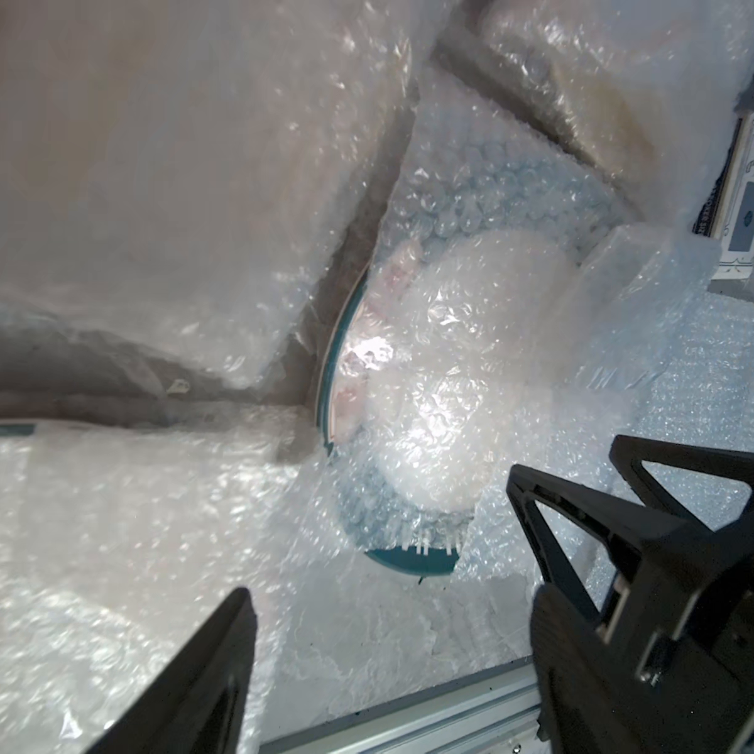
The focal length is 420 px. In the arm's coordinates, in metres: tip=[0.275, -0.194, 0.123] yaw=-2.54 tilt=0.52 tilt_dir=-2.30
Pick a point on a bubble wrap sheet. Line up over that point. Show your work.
Bubble wrap sheet: pixel (17, 569)
Spot straight below the gripper: (311, 473)
Error right in the image: about -0.086 m
Error up in the image: about -0.015 m
Image right, in the arm's axes = (cos(yaw), sin(yaw)) = (cos(-2.54), sin(-2.54)) = (-0.824, -0.566)
Image up, in the arm's axes = (-sin(yaw), cos(yaw)) = (0.566, -0.824)
Move = error right * image right + error up * image up = -0.086 * (-0.824, -0.566) + (-0.015) * (0.566, -0.824) = (0.062, 0.061) m
New position = tip + move = (0.275, -0.194) + (0.062, 0.061) = (0.337, -0.133) m
Length of the move = sqrt(0.062^2 + 0.061^2) = 0.087 m
Lined up before moving (within 0.02 m)? 0.087 >= 0.02, so no
